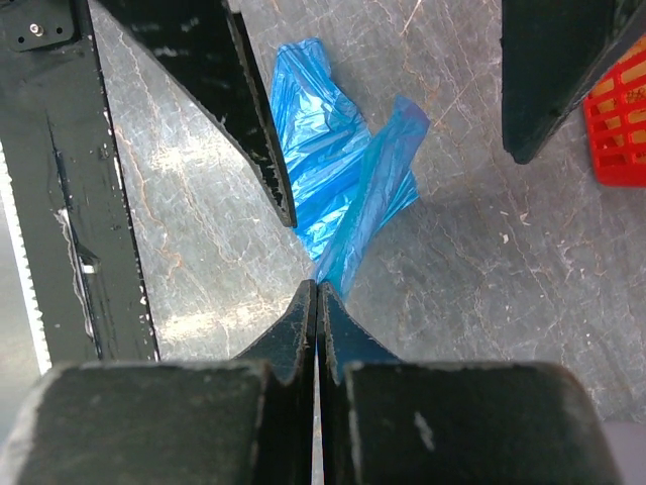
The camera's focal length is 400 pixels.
Q1. What distance is pixel (488, 333) from the camera at? (Unit: inches) Leave out the unit.
A1. 14.6

Q2. How far apart, point to point, are pixel (68, 352) and pixel (502, 288)? (Unit: inches) Leave out the unit.
A2. 17.2

Q3. What's the distance from my viewpoint to pixel (48, 291)? (Unit: inches) Leave out the unit.
A3. 15.8

Q4. What's the range from the camera to pixel (502, 288)? (Unit: inches) Leave out the unit.
A4. 14.5

Q5. Tell me the distance from the viewpoint to pixel (160, 85). (Unit: inches) Leave out the unit.
A5. 15.1

Q6. How far does pixel (212, 140) lie from the point of view of this shot? (Unit: inches) Leave out the unit.
A6. 15.0

Q7. Work out how far pixel (608, 314) is from the camera's viewpoint. (Unit: inches) Leave out the unit.
A7. 14.2

Q8. Could you check if pixel (68, 352) is closer to the camera than 8 inches? Yes or no?
A8. No

